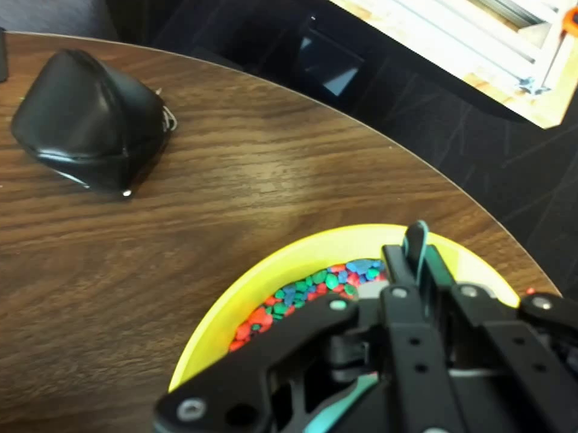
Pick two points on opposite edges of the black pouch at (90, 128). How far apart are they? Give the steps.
Actual size ≈ 5.1 cm
Opposite edges: (64, 176), (122, 72)
Size in the image = √((122 - 64)² + (176 - 72)²) = 119 px
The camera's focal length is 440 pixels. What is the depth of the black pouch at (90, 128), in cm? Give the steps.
Depth = focal length · actual size / size in the image = 440 · 5.1 / 119 = 18.9 cm
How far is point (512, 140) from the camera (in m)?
1.502
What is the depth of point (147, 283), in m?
0.233
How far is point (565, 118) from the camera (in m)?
1.542
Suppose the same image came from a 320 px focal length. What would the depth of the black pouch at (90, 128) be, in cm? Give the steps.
Depth = focal length · actual size / size in the image = 320 · 5.1 / 119 = 13.7 cm
